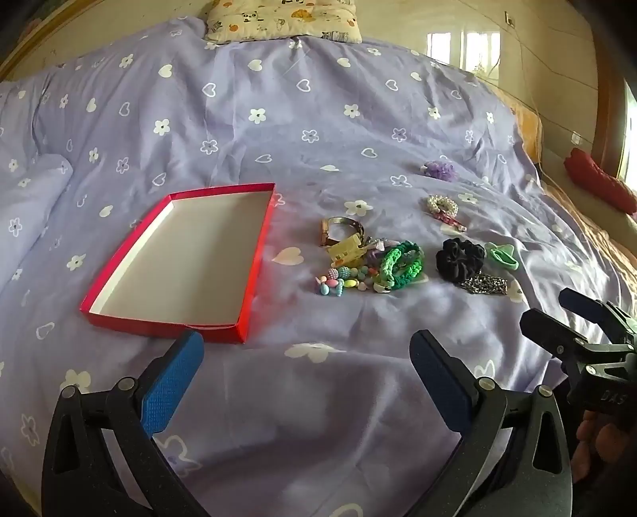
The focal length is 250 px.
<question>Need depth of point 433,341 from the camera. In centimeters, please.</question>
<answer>9.2 cm</answer>
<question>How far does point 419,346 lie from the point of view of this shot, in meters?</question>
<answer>0.097 m</answer>
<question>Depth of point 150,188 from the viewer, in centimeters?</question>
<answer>44.0 cm</answer>
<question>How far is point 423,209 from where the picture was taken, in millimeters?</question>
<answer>357 mm</answer>
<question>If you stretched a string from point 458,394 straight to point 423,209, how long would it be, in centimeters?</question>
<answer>34.9 cm</answer>
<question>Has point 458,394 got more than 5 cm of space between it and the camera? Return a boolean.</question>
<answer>True</answer>
